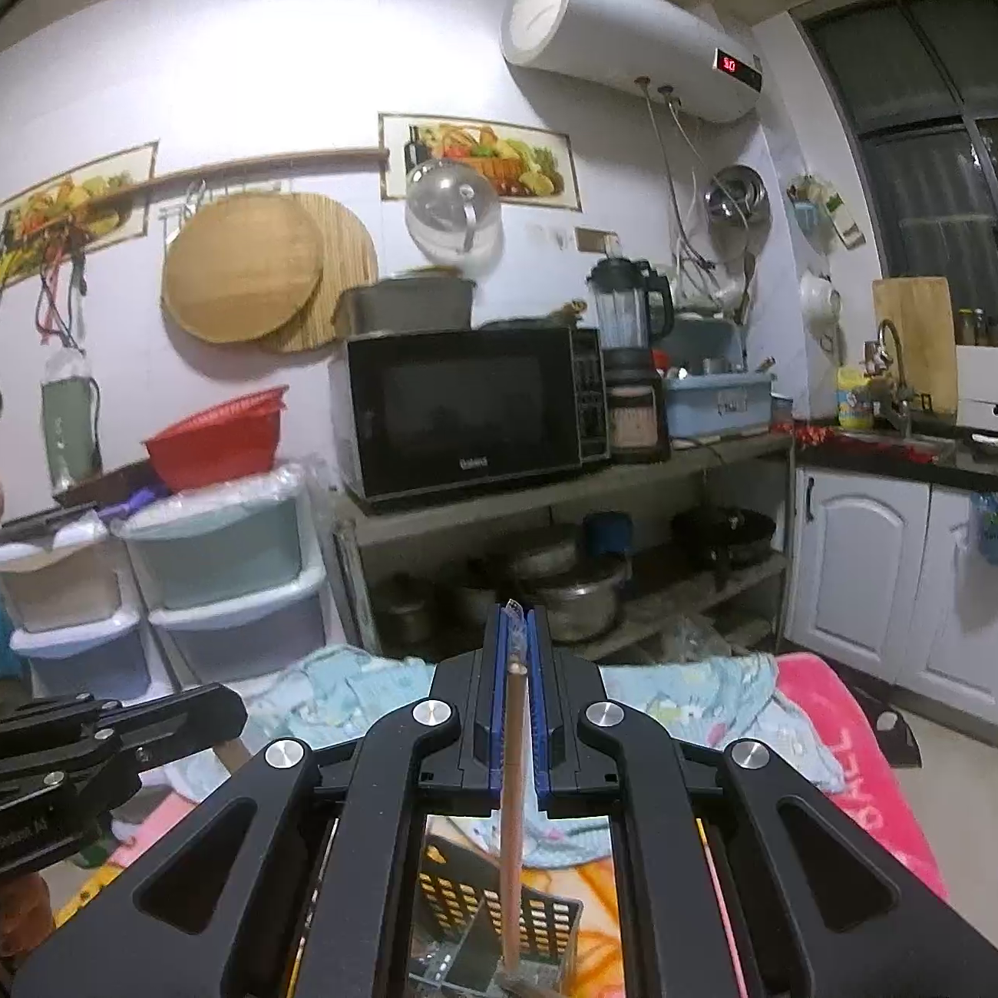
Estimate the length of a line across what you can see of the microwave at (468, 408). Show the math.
True span ≈ 26.1 cm
Opposite edges: (461, 330), (475, 487)
Span in pixels = √((475 − 461)² + (487 − 330)²) = 158 px
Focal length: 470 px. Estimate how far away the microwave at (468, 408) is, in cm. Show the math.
Distance = focal length × true span ÷ span in pixels = 470 × 26.1 ÷ 158 = 77.6 cm
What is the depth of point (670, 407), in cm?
102.2
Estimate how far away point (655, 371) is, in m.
0.937
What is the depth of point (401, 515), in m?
0.727
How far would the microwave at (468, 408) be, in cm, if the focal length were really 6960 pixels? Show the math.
Distance = focal length × true span ÷ span in pixels = 6960 × 26.1 ÷ 158 = 1149.7 cm
